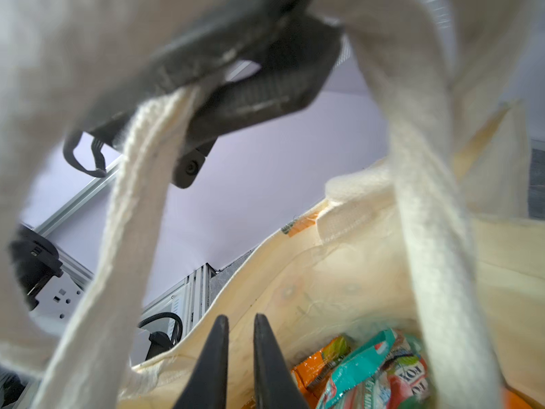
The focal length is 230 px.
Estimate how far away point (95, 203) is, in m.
0.616
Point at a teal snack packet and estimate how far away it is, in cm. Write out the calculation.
Pixel: (358, 365)
Edge pixels: (324, 392), (395, 339)
Span in pixels = sqrt((395 - 324)^2 + (392 - 339)^2) = 89 px
True span: about 8.5 cm
Depth = focal length * true span / span in pixels = 230 * 8.5 / 89 = 22.0 cm
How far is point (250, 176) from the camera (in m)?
0.637
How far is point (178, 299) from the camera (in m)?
0.704
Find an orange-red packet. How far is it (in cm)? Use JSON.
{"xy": [316, 368], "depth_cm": 24.2}
